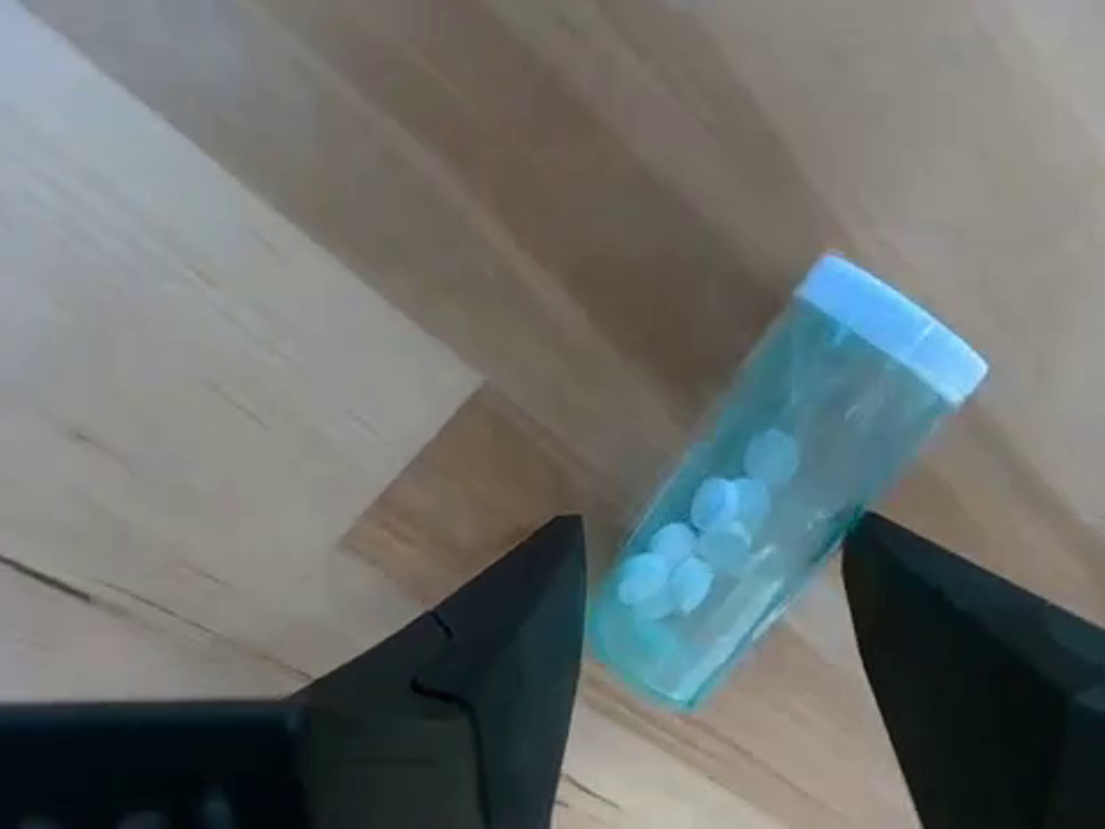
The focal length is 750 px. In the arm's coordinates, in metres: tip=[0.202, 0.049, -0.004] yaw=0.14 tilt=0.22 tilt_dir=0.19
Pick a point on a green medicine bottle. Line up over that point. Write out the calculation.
Green medicine bottle: pixel (793, 482)
Spot straight below the gripper: (730, 542)
Offset right in the image ≈ 0.005 m
Offset up in the image ≈ 0.013 m
Image right, in the arm's axes = (cos(yaw), sin(yaw)) = (cos(0.14), sin(0.14)) = (0.990, 0.140)
Image up, in the arm's axes = (-sin(yaw), cos(yaw)) = (-0.140, 0.990)
Move = offset right × image right + offset up × image up = 0.005 × (0.990, 0.140) + 0.013 × (-0.140, 0.990) = (0.003, 0.014) m
Goal = tip + move = (0.202, 0.049) + (0.003, 0.014) = (0.205, 0.063) m
Distance to move = √(0.003² + 0.014²) = 0.014 m
Lined up to begin with (within 0.02 m)? 0.014 < 0.02, so yes
